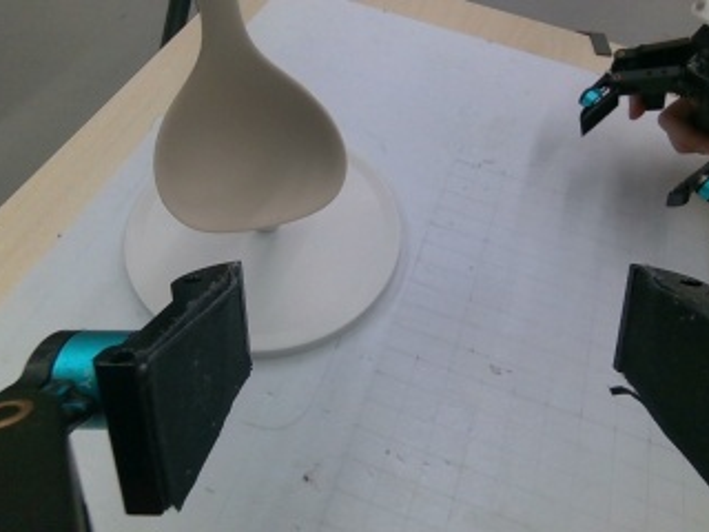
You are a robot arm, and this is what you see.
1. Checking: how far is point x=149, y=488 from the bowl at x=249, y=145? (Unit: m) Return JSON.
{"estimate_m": 0.220}
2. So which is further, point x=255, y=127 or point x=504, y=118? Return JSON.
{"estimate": "point x=504, y=118"}
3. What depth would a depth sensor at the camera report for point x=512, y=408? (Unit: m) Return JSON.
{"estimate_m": 0.320}
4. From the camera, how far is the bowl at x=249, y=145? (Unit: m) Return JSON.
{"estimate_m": 0.266}
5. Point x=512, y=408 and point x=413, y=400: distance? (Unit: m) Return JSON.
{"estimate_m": 0.069}
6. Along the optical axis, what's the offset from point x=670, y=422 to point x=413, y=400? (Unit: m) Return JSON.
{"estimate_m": 0.239}
